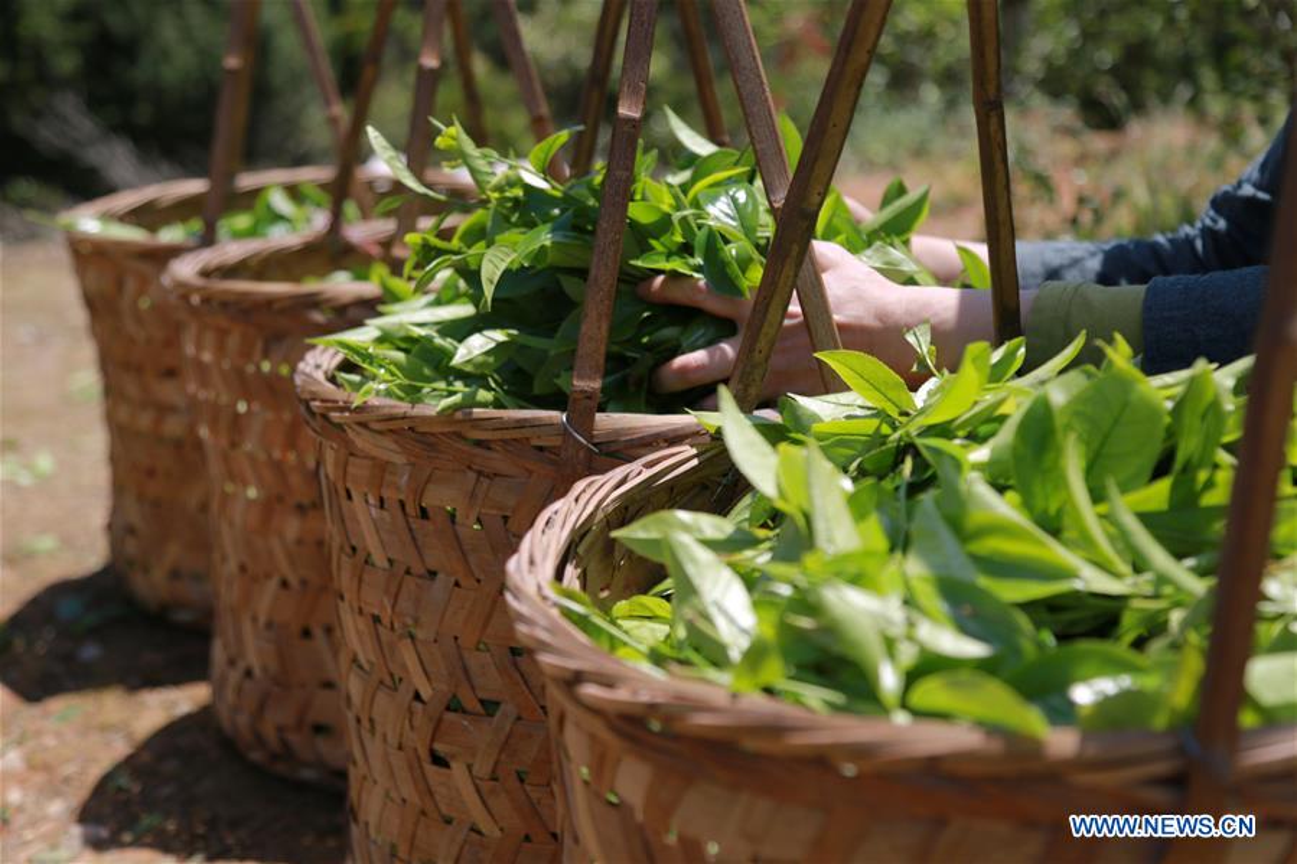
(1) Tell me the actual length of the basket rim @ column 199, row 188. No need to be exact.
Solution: My estimate is 0.4 meters.
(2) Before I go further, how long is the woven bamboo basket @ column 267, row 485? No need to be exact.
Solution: I make the woven bamboo basket @ column 267, row 485 about 0.4 meters.
